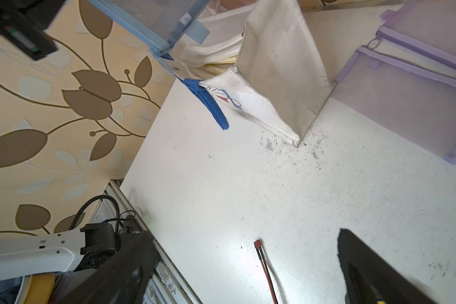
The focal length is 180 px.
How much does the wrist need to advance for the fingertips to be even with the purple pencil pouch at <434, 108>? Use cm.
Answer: 22.3 cm.
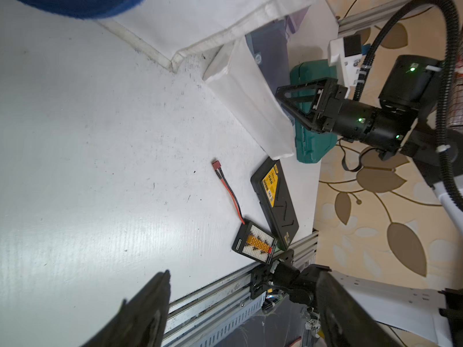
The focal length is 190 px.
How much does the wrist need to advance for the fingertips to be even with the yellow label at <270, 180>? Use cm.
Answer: 31.9 cm.
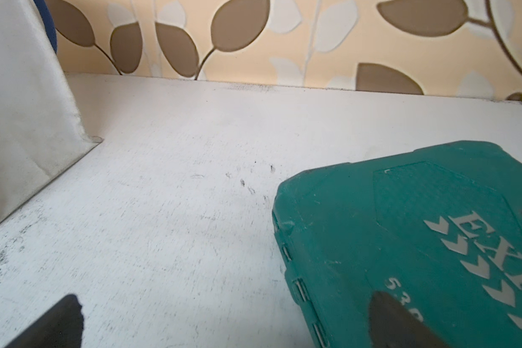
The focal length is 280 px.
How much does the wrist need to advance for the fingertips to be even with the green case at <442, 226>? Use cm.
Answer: 7.8 cm.
